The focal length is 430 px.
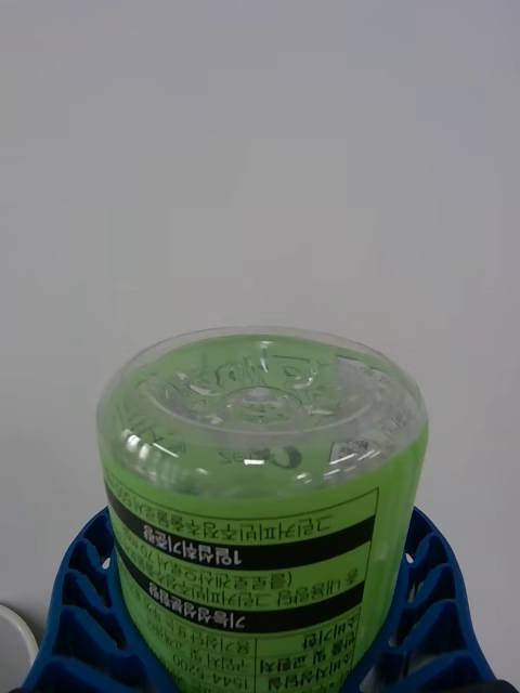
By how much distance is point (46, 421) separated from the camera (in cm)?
26.5

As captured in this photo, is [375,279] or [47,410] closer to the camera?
[375,279]

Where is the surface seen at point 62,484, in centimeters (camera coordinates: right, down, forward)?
(-12.9, 9.0, 28.1)

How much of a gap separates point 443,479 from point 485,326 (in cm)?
9.5

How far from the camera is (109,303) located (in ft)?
0.827

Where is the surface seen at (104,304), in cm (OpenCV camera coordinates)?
(-9.0, -2.7, 25.3)

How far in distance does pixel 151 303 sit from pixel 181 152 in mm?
86

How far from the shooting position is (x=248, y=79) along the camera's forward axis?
0.728ft

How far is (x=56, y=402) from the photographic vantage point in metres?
0.263

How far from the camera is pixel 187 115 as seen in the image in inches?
8.99

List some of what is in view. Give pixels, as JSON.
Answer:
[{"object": "bottle", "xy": [260, 406]}]

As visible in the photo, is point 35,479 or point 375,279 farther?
point 35,479

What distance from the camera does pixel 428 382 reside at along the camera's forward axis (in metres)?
0.241

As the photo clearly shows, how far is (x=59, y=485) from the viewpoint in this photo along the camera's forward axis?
282 mm

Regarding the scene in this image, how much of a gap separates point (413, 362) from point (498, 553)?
14.8cm

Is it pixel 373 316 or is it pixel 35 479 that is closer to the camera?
pixel 373 316

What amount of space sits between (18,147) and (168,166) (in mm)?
88

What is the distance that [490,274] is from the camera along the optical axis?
0.218 m
